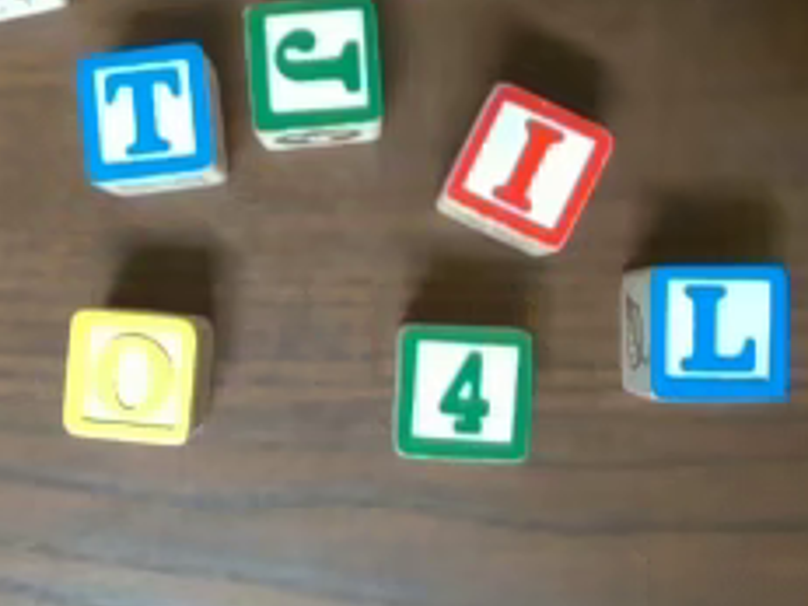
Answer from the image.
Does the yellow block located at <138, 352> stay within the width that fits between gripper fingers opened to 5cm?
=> Yep.
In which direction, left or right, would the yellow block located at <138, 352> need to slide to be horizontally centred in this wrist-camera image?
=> right
